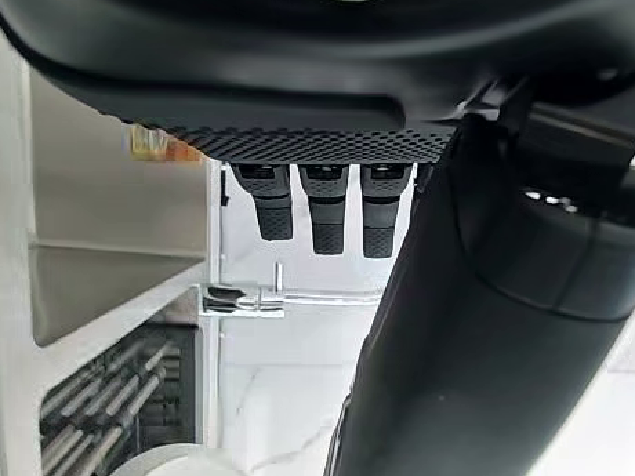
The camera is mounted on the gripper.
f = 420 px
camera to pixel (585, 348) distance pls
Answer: Approx. 0.061 meters.
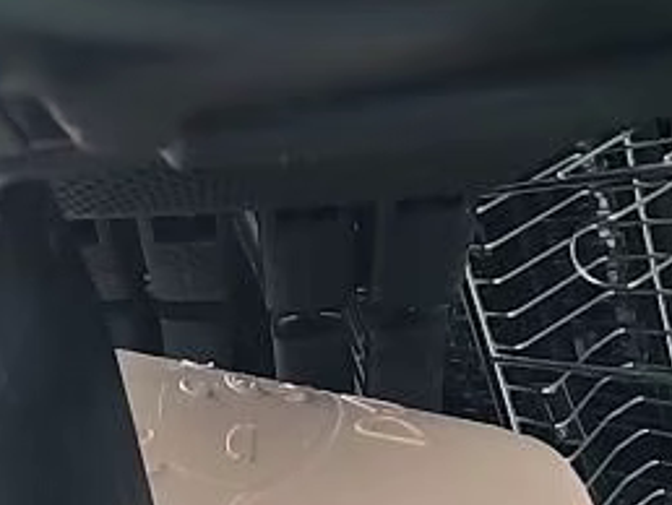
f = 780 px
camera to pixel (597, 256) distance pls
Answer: Approx. 0.438 meters.
